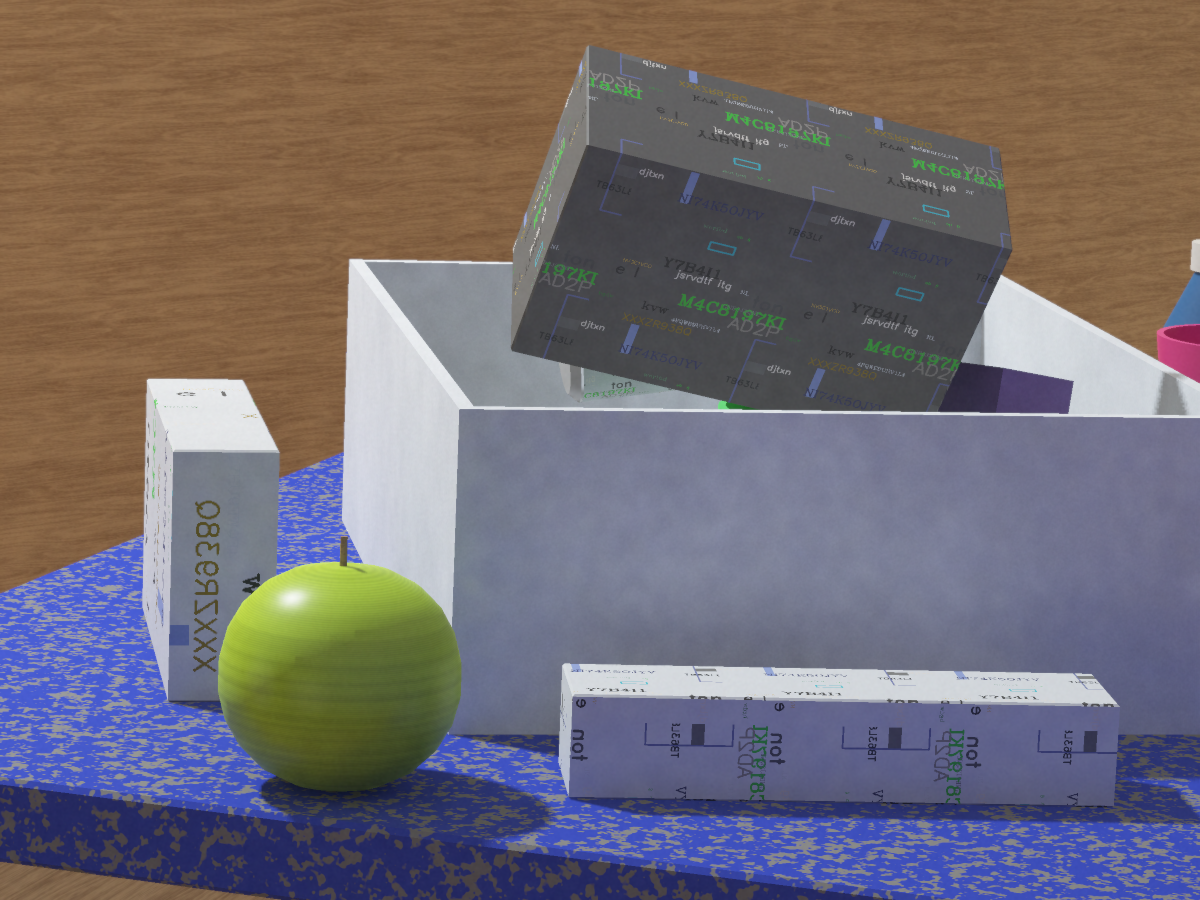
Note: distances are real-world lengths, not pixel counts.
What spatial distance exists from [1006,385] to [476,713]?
0.291 metres

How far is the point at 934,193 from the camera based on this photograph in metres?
1.601

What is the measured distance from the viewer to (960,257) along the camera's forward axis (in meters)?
1.590

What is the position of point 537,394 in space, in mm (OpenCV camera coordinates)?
(-29, -25, 1888)

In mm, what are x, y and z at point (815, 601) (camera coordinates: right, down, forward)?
(79, 55, 1515)

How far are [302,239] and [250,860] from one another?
4331mm

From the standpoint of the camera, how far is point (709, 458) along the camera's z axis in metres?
1.499

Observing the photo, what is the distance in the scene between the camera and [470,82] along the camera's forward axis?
586.7cm

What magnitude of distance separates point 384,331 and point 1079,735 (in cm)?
41.7

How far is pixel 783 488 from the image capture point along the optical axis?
4.939 feet

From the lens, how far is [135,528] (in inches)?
218.97

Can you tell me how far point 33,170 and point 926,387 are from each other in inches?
150.92

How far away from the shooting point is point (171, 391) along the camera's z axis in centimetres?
164.4

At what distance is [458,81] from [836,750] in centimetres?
447.9

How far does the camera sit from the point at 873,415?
1506 mm

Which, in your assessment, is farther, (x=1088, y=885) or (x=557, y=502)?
(x=557, y=502)

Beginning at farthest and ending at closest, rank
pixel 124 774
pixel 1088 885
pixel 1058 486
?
pixel 1058 486
pixel 124 774
pixel 1088 885

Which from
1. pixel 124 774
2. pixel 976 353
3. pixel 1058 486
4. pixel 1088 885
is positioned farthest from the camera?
pixel 976 353

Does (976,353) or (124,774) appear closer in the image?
(124,774)

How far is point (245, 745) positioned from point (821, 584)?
23.5 cm

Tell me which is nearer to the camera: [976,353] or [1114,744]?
[1114,744]

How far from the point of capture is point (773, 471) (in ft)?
4.933

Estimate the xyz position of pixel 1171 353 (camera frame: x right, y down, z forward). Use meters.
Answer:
(0.255, -0.043, 1.849)
